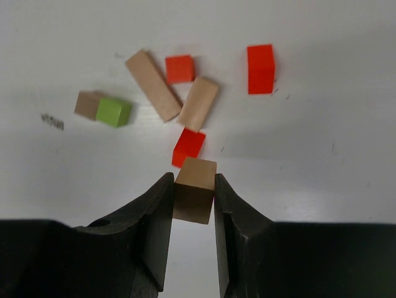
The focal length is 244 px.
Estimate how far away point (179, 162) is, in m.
0.268
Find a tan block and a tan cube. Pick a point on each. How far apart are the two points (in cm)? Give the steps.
Tan block: pixel (195, 190), depth ≈ 13.4 cm
Tan cube: pixel (88, 103), depth ≈ 25.3 cm
Offset across the image ≈ 13.5 cm
Depth offset = 25.3 − 13.4 = 11.9 cm
Total distance = √(offset across the image² + depth offset²) = √(13.5² + 11.9²) = 18.0 cm
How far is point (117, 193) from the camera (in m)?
0.298
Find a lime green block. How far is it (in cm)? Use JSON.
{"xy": [115, 112], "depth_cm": 25.1}
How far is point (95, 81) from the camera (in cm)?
27.2
